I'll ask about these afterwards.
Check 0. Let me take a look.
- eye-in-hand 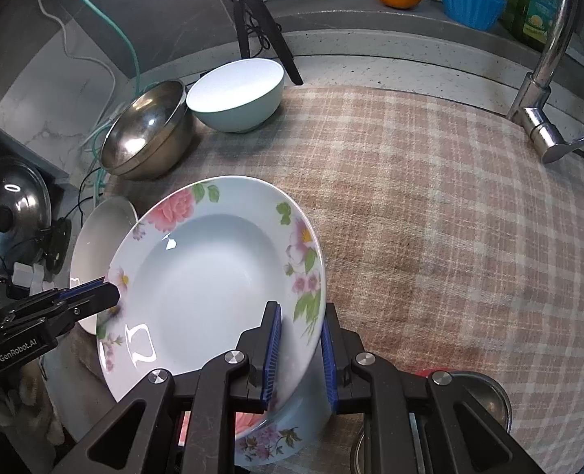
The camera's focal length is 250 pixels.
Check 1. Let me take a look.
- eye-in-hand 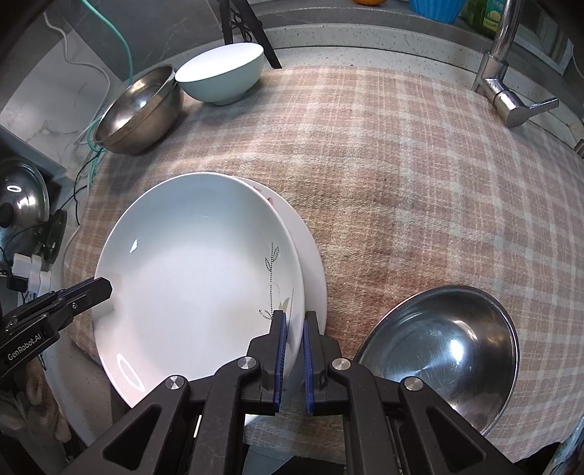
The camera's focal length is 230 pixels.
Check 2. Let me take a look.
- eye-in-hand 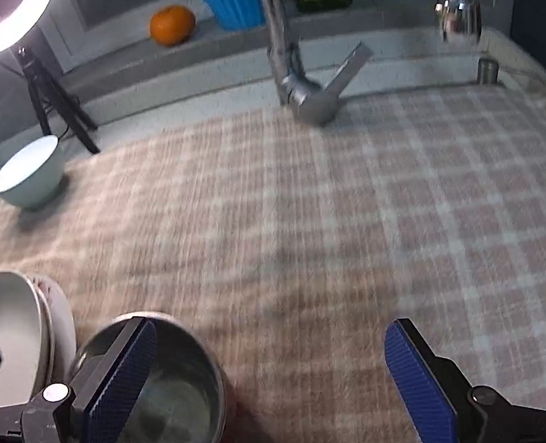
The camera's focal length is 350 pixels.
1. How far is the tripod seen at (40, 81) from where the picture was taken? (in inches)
15.8 inches
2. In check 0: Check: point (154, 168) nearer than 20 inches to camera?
Yes
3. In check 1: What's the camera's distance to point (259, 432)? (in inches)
5.6 inches
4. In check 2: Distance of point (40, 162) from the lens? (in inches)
14.1 inches
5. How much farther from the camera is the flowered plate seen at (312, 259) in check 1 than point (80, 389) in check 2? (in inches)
2.8 inches
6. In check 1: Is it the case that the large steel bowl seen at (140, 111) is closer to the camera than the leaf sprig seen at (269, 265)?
No
